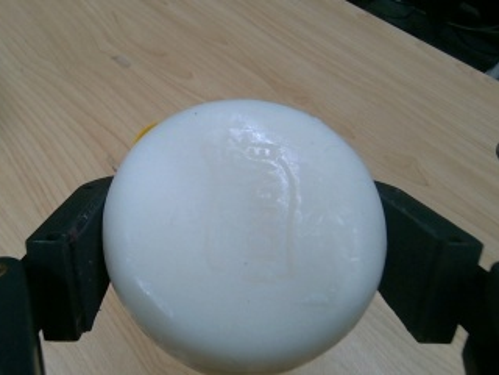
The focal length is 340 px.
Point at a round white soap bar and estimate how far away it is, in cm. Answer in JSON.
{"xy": [245, 233], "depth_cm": 7.2}
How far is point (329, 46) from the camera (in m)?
0.359
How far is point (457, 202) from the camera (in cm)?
25.8
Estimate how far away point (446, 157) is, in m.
0.282
